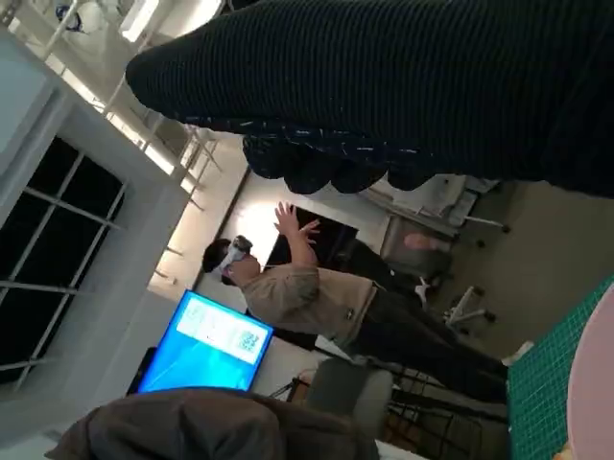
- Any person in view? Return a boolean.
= True
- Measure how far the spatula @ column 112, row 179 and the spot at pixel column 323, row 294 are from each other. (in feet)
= Not in frame
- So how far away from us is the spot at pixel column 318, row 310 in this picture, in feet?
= 5.1
